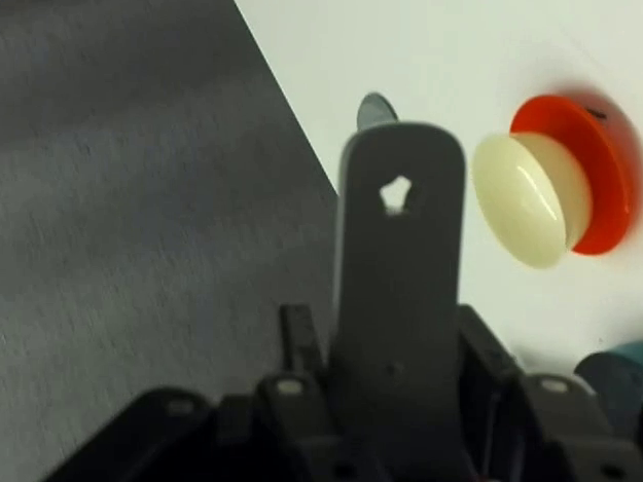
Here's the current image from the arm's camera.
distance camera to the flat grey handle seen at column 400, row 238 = 0.154 m
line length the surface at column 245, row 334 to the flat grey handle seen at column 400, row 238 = 1.019 m
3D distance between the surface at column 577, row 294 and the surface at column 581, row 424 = 0.399 m
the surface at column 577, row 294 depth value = 0.496 m
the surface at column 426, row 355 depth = 0.148 m
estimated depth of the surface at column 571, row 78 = 0.436 m
